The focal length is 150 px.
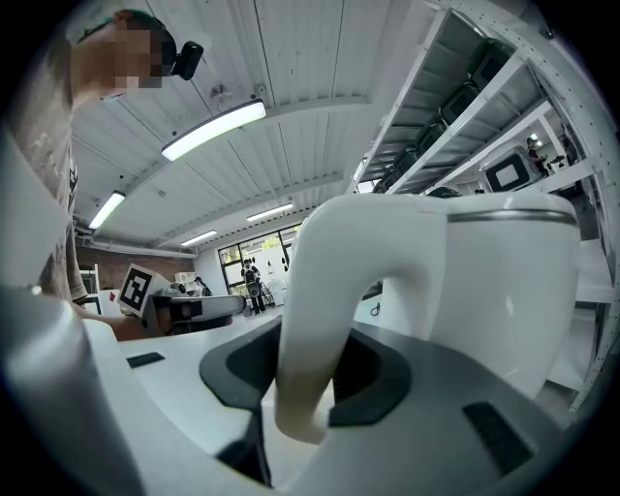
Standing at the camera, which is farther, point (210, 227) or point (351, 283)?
point (210, 227)

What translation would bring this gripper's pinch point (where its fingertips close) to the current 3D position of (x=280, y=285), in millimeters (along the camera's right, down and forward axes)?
(-999, 1289, 4686)

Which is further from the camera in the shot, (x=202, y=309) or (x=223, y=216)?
(x=223, y=216)

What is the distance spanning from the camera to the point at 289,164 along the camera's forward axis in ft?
8.50

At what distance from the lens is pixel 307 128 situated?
1.86 meters

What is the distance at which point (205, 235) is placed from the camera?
353.5cm

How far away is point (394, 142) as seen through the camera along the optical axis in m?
1.13

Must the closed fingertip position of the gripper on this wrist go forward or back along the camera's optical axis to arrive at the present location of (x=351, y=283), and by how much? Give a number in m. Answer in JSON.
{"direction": "back", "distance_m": 0.046}

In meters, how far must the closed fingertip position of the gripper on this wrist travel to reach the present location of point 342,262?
0.07

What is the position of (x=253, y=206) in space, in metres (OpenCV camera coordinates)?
(-1.365, -0.934, 3.318)

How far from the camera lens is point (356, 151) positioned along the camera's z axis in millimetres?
2400

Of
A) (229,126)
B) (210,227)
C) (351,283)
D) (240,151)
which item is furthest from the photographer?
(210,227)

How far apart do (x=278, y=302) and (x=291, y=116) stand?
486.5 cm

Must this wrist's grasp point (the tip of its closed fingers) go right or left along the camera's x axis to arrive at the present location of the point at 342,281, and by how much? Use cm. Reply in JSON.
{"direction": "right", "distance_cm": 2.1}

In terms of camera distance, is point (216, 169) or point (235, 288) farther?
point (235, 288)

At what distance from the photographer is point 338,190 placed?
4065mm

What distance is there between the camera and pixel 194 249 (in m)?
4.49

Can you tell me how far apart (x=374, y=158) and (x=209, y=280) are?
5.75 m

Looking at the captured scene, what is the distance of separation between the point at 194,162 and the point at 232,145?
2.153 ft

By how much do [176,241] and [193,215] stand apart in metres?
1.52

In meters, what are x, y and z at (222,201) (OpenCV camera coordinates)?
(-2.027, -1.009, 3.007)

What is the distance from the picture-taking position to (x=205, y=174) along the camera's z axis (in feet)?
6.67

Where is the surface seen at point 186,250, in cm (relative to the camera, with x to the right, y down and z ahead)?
(-433.5, 16.7, 423.0)

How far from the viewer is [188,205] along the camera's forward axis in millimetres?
2587

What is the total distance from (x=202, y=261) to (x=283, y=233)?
3140mm

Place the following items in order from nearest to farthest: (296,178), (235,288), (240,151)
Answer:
(240,151), (296,178), (235,288)

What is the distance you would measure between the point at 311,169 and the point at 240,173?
145.6 centimetres
